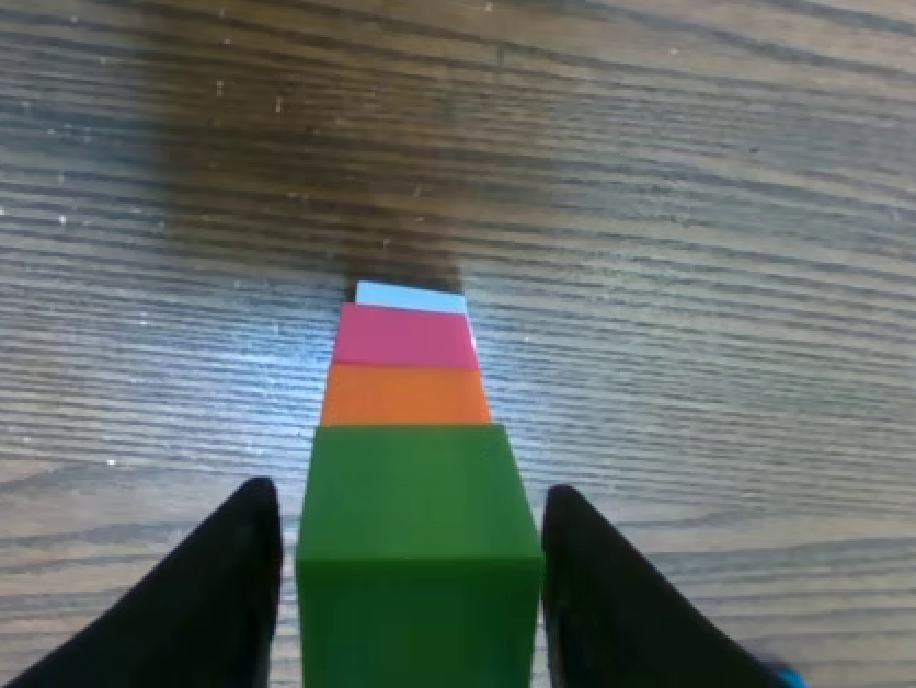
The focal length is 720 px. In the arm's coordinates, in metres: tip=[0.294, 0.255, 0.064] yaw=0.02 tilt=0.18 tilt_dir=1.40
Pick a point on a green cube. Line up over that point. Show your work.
Green cube: pixel (417, 542)
Where the gripper would land: (408, 521)
Offset right in the picture ≈ 0.000 m
Offset up in the picture ≈ 0.010 m (measured parallel to the ground, though from here the point appears below the landing spot)
Picture right, in the arm's axes = (cos(yaw), sin(yaw)) = (cos(0.02), sin(0.02)) = (1.000, 0.020)
Picture up, in the arm's axes = (-sin(yaw), cos(yaw)) = (-0.020, 1.000)
Move = offset right · picture right + offset up · picture up = 0.000 · (1.000, 0.020) + 0.010 · (-0.020, 1.000) = (0.000, 0.010) m
Target = tip + move = (0.294, 0.255) + (0.000, 0.010) = (0.294, 0.265) m
Length of the move = √(0.000² + 0.010²) = 0.010 m
Lined up before moving (within 0.02 m)? 0.010 < 0.02, so yes
